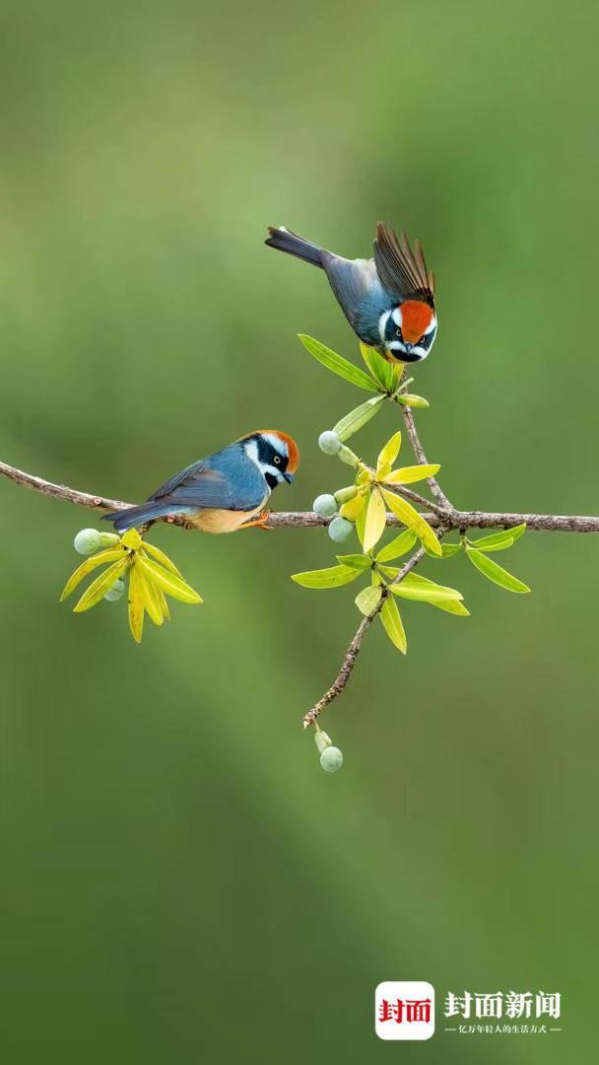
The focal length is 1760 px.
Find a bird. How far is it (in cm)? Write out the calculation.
Location: (221, 487)
Endpoints: (116, 530), (297, 453)
Size in the image = sqrt((297 - 116)^2 + (530 - 453)^2) = 197 px
Real size ≈ 9.8 cm
Distance = focal length * real size / size in the image = 1760 * 9.8 / 197 = 87.6 cm
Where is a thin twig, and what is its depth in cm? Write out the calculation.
Location: (423, 456)
Endpoints: (402, 406), (448, 509)
Size in the image = sqrt((448 - 402)^2 + (509 - 406)^2) = 113 px
Real size ≈ 5.4 cm
Distance = focal length * real size / size in the image = 1760 * 5.4 / 113 = 84.1 cm
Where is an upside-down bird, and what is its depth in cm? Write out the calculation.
Location: (376, 291)
Endpoints: (268, 227), (434, 335)
Size in the image = sqrt((434 - 268)^2 + (335 - 227)^2) = 198 px
Real size ≈ 10.6 cm
Distance = focal length * real size / size in the image = 1760 * 10.6 / 198 = 94.2 cm
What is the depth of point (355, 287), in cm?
96.0
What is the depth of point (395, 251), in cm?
93.2
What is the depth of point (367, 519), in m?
0.76
